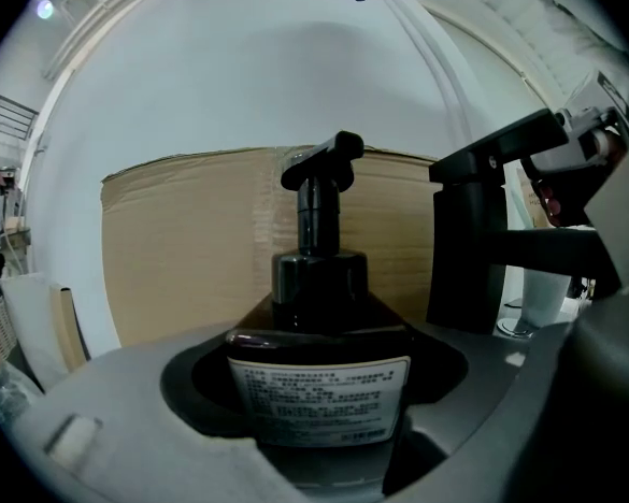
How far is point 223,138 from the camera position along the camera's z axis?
0.588 ft

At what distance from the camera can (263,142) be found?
17.9 cm

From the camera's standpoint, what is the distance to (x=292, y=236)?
14.9 centimetres

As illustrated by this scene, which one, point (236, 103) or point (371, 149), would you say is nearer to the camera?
point (371, 149)

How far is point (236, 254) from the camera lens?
14.9cm

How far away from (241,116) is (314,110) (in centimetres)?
10.6

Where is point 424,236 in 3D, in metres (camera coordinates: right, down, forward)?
(0.114, -0.014, 0.149)

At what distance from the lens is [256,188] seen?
14.8 centimetres

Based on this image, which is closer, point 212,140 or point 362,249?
point 362,249

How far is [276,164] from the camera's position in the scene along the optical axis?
147 mm

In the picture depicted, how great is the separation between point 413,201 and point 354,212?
2.62 inches

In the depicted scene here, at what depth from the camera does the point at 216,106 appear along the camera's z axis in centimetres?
17.6

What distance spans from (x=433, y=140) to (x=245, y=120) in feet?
0.922

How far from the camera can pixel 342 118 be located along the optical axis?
18.1cm

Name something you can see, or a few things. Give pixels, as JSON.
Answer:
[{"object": "white label", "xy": [318, 399]}, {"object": "bottle", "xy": [318, 302]}]

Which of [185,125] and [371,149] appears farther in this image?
[185,125]

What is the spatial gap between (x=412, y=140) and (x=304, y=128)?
0.504ft

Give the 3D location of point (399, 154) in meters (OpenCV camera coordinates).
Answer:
(0.094, -0.107, 0.150)
